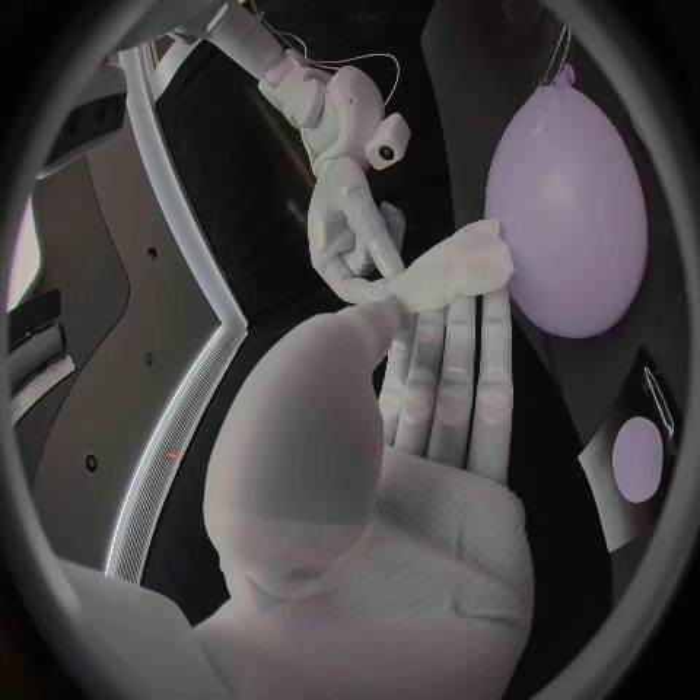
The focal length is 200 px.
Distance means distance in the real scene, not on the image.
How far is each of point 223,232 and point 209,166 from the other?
1.292 ft

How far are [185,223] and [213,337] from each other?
744 mm

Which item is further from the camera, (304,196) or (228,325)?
(228,325)

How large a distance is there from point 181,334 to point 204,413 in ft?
1.523

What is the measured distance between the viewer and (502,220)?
10.7 centimetres

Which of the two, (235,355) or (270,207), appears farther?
(235,355)

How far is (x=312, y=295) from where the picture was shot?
132.5 cm

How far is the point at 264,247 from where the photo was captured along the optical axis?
1164 millimetres

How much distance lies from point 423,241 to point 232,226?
123.8 cm

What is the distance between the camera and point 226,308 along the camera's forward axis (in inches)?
54.73

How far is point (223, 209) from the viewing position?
1046 millimetres

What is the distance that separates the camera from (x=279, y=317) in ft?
4.773

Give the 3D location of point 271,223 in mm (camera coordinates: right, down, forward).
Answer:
(-490, -629, 1061)

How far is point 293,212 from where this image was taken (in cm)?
100.4

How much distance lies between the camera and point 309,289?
4.271ft

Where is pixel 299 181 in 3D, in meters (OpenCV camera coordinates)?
(-0.282, -0.737, 0.898)

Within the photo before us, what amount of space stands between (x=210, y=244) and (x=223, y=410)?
102.4 cm

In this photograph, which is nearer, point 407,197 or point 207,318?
point 407,197

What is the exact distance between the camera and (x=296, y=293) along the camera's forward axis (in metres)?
1.343

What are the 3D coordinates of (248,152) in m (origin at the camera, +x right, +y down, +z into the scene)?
(-0.592, -0.916, 0.823)

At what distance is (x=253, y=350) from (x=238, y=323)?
1.010ft
